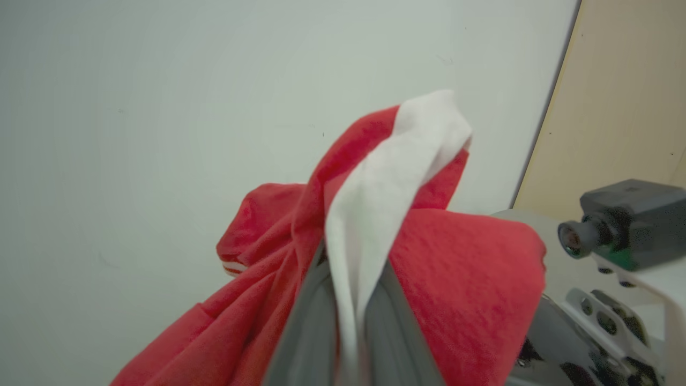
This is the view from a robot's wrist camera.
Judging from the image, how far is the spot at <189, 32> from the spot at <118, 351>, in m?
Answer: about 0.572 metres
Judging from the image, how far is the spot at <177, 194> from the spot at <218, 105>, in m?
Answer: about 0.168 metres
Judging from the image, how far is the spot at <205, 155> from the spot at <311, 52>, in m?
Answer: about 0.244 metres
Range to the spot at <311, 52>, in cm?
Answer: about 43.5 centimetres
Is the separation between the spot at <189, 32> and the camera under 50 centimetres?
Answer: yes
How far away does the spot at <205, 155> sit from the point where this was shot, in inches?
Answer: about 16.8 inches
